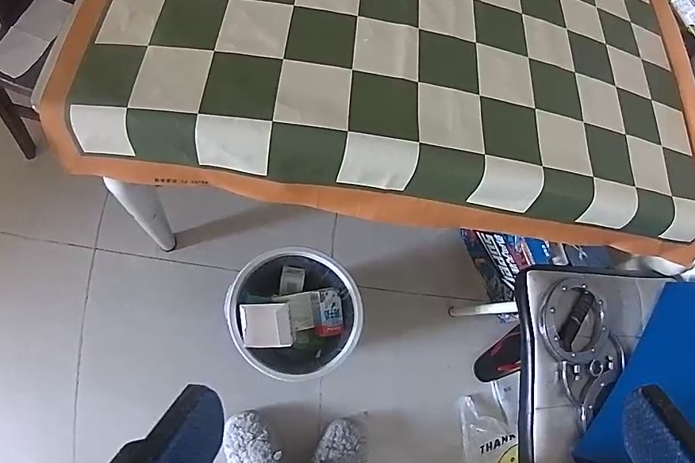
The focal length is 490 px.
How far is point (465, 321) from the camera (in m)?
1.244
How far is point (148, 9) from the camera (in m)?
0.409
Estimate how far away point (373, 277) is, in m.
1.186
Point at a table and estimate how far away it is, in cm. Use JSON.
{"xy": [148, 204], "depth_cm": 70.2}
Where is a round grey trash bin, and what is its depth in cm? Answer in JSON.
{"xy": [255, 354], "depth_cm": 80.4}
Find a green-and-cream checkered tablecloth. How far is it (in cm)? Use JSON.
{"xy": [385, 26], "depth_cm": 50.3}
